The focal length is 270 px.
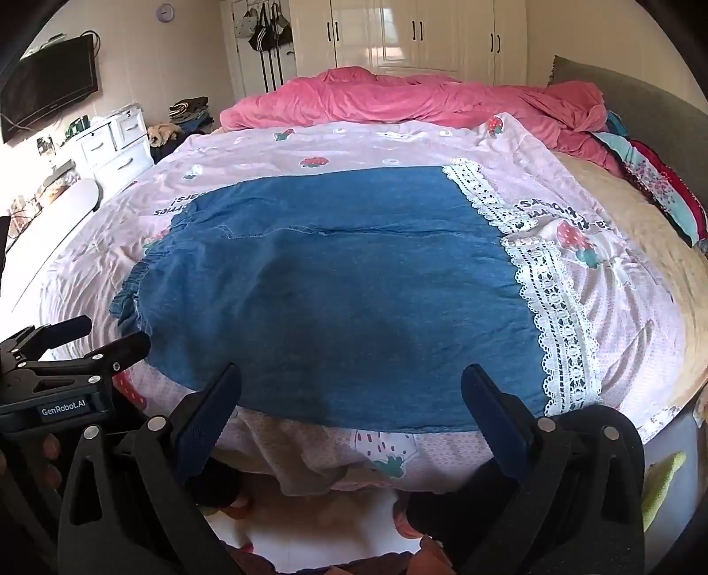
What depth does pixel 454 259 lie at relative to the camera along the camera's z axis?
0.253 metres

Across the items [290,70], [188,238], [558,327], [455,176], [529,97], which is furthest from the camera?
[290,70]

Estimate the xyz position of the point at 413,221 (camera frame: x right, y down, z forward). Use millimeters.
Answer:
(73, -83, 308)

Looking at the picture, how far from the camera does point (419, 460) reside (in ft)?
0.579

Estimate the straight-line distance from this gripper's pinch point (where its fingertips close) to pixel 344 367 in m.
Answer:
0.064

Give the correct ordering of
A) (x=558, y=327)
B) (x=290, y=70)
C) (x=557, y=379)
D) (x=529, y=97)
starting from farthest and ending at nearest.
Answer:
(x=290, y=70)
(x=529, y=97)
(x=558, y=327)
(x=557, y=379)

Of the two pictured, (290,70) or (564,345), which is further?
(290,70)

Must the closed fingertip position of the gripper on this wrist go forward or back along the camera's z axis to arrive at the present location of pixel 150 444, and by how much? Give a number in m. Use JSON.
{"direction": "back", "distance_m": 0.079}

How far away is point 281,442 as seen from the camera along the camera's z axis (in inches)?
7.18

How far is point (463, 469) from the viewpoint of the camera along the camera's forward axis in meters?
0.171

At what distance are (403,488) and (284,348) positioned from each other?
0.557ft

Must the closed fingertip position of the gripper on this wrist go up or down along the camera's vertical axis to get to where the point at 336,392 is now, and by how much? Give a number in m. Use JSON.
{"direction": "down", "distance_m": 0.034}

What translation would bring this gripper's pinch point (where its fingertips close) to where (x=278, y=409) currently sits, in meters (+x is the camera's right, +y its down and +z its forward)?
(-0.054, 0.049, 0.049)

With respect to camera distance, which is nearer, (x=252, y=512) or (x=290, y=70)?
(x=252, y=512)

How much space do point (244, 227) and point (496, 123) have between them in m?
0.650

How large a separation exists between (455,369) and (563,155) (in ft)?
3.222

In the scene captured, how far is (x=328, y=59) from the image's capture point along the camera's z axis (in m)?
1.904

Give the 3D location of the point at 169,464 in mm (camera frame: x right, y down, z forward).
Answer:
(-46, 43, 46)

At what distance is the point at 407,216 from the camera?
0.321 metres

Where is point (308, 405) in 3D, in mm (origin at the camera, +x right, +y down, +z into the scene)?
(-30, 80, 178)

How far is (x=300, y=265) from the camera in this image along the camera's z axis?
25.4cm

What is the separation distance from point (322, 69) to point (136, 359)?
289.8cm

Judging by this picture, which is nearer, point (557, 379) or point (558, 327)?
point (557, 379)

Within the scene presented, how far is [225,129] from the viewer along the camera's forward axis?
89.7 centimetres

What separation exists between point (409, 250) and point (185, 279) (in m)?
0.235

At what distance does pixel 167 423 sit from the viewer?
60mm

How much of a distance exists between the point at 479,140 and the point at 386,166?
31.8cm
